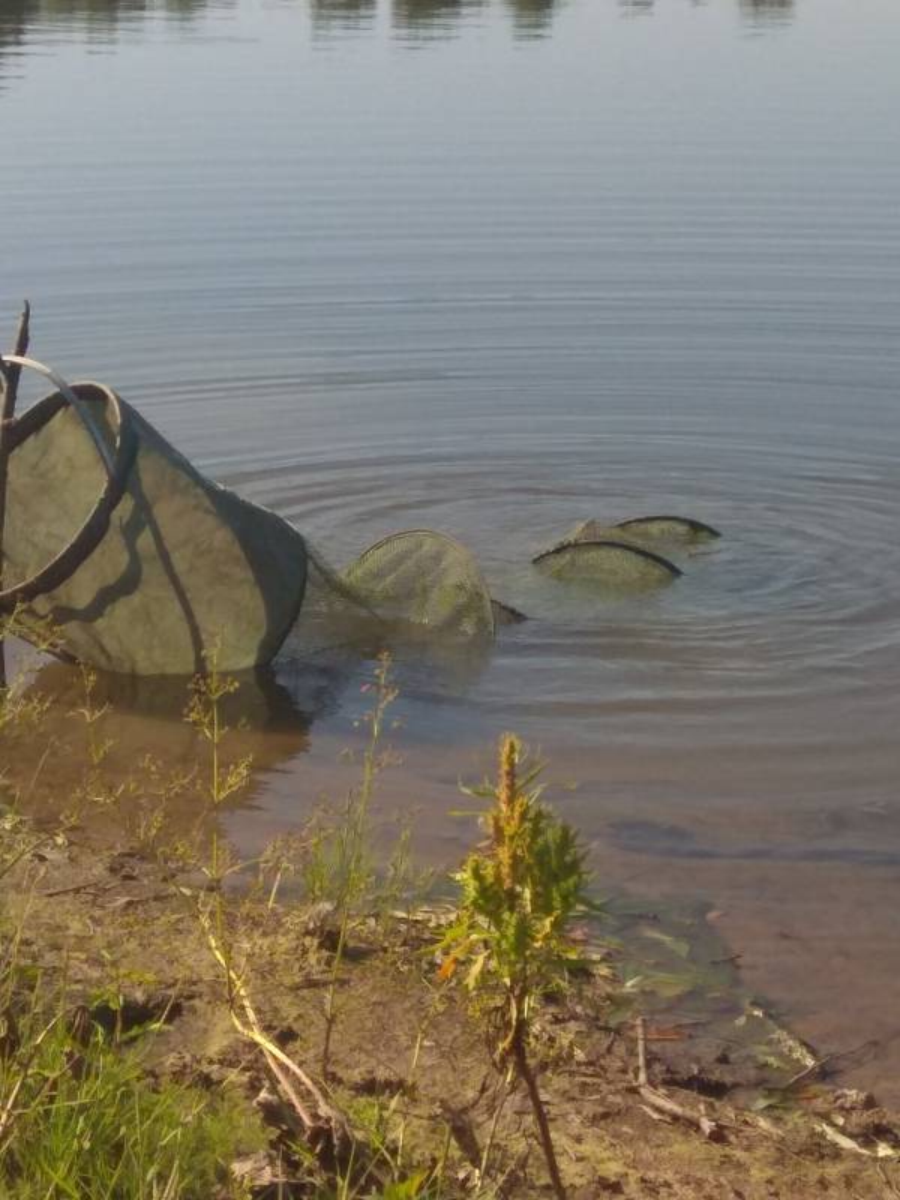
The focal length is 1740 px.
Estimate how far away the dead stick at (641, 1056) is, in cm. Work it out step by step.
Edge pixels: (640, 1017), (643, 1086)
Real size ≈ 16.6 cm
Apparent size = √((643 - 640)² + (1086 - 1017)²) = 69 px
Distance = focal length × real size / apparent size = 1740 × 16.6 / 69 = 418.6 cm
